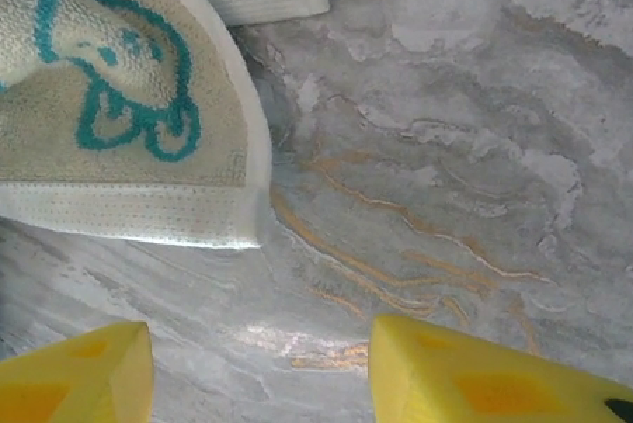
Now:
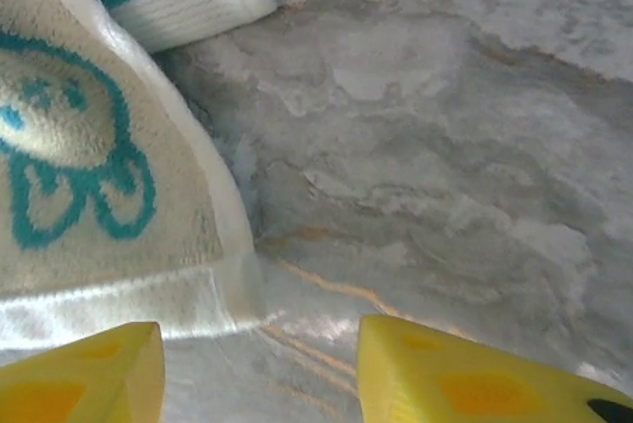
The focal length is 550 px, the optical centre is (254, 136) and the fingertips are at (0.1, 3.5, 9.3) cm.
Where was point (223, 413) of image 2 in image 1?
[260, 315]
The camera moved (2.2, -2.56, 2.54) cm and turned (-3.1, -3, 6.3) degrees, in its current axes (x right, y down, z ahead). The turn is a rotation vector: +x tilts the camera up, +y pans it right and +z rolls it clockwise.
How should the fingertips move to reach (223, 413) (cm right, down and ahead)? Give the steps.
Match in image 1: (260, 315)
Lens distortion: small
Without the rotation = (260, 315) rotated by (3.1, 3, -6.3) degrees = (306, 280)
Shift in y = 280 - 413 = -133 px
Pixels from centre = 280 - 136 = 144 px
Depth = (focal length × move down - pixels from centre × move ahead) / shift = (550 × (-2.56) - 144 × 2.54) / (-133) = (-1408 - 365.76) / (-133) = -1773.76 / (-133) = 13.3 cm
Right of the camera = (x - centre x) × depth / focal length = (223 - 254) × 13.3 / 550 = -0.7 cm
Down from the camera = (y - centre y) × depth / focal length = (413 - 136) × 13.3 / 550 = 6.7 cm
From the fingertips = (right, down, depth) - fingertips = (-0.7, 6.7, 13.3) - (0.1, 3.5, 9.3) = (-0.8, 3.2, 4.0) cm
Would the fingertips close on that exact spot? no
